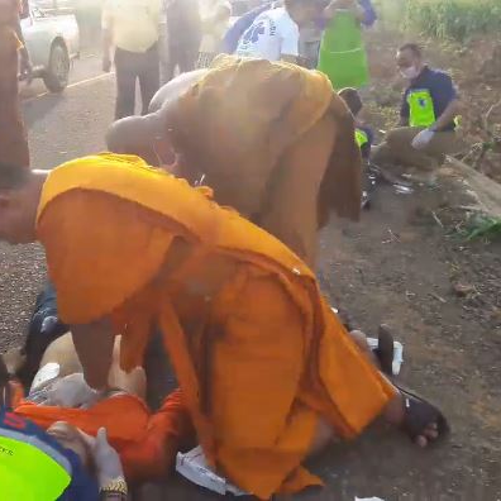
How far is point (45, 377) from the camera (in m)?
2.44
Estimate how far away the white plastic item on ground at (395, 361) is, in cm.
262.5
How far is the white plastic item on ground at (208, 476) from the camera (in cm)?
204.3
